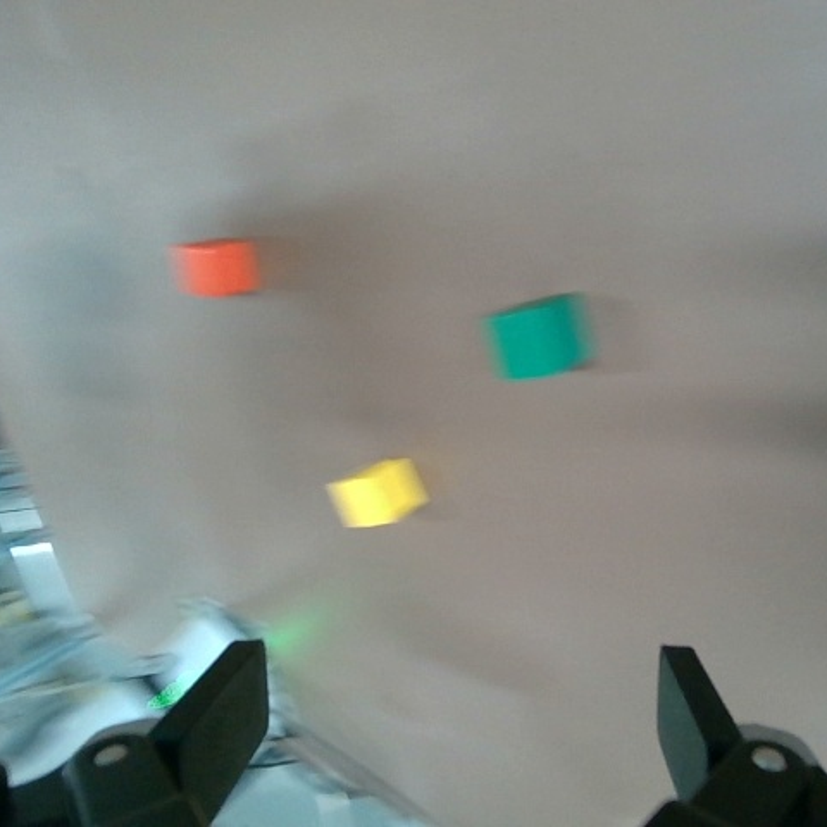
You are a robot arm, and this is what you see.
Is the gripper going to be short of the green cube at (540, 336) even after moving 17cm in the direction it points? yep
In which direction and by how much should the end effector translate sideways to align with the green cube at (540, 336)? 3.2cm to the right
